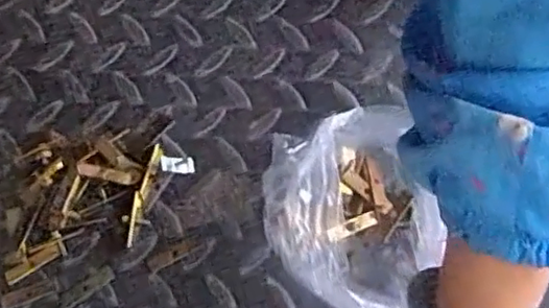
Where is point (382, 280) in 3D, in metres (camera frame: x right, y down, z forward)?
(0.071, 0.083, 0.436)

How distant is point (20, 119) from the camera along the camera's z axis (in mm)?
490

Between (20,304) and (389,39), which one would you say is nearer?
(20,304)

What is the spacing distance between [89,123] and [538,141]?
348 millimetres

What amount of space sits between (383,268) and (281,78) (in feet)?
0.51

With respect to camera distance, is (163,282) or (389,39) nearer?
(163,282)

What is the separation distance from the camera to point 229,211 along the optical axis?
1.505 ft

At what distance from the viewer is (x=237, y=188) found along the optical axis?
46.3cm

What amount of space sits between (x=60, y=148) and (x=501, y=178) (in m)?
0.34

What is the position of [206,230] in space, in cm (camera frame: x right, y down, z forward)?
(-4.6, 5.2, 45.6)

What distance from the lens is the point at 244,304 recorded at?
44.1cm

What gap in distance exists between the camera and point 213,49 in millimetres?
502

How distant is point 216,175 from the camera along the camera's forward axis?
18.42 inches

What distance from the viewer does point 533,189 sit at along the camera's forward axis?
21.1 centimetres

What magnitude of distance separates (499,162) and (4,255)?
1.157 feet

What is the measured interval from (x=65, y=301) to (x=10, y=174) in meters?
0.10

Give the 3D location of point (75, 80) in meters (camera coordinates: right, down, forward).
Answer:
(-0.146, -0.053, 0.497)

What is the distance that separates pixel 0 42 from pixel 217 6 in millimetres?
164

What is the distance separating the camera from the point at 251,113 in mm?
484

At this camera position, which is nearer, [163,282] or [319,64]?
[163,282]

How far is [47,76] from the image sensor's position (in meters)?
0.50
